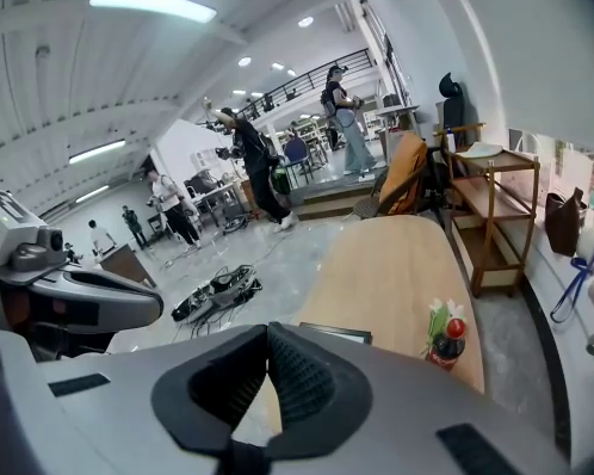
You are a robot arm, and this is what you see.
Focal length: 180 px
3D distance between the spot at pixel column 338, row 221 and the spot at pixel column 304, row 210: 0.60 m
3D distance between the spot at pixel column 187, row 335 and the spot at pixel column 273, row 258: 1.12 m
3D distance between the spot at pixel column 122, row 109 and the spot at pixel column 131, row 322: 3.92 m
depth gap the spot at pixel column 304, row 210 vs the spot at pixel column 187, row 335: 1.38 m
depth of the spot at pixel column 131, row 322: 0.10 m
